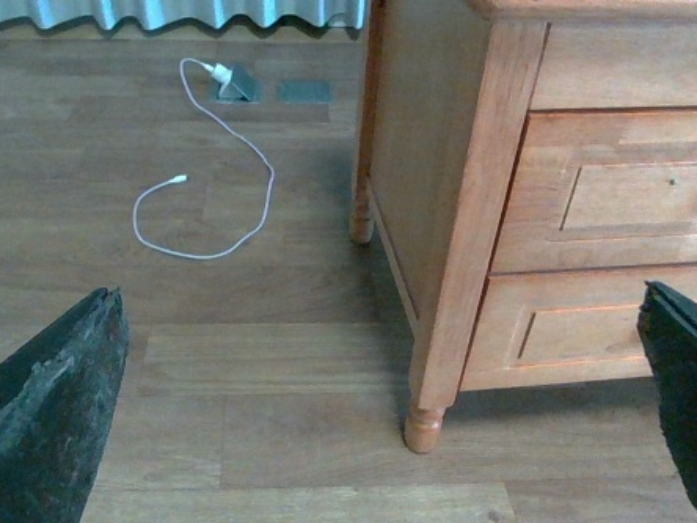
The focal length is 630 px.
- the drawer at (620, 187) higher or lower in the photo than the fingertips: higher
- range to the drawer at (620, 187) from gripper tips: 17 inches
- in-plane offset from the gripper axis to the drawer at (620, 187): right 9 inches, down 7 inches
